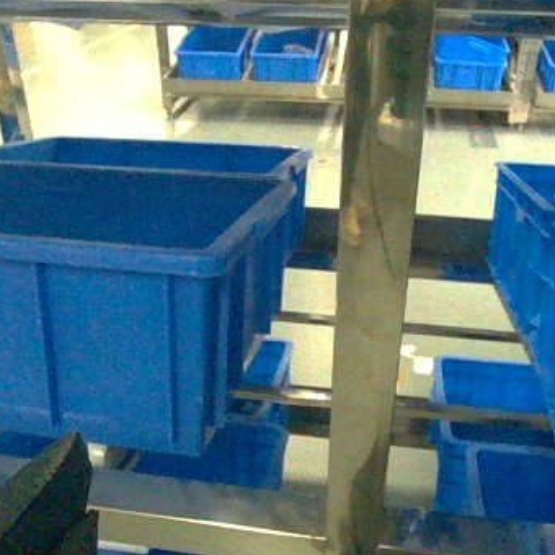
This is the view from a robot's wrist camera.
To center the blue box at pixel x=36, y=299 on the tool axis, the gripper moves 0.21 metres left and 0.18 metres down.
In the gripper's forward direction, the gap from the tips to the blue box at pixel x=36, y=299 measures 0.34 metres.
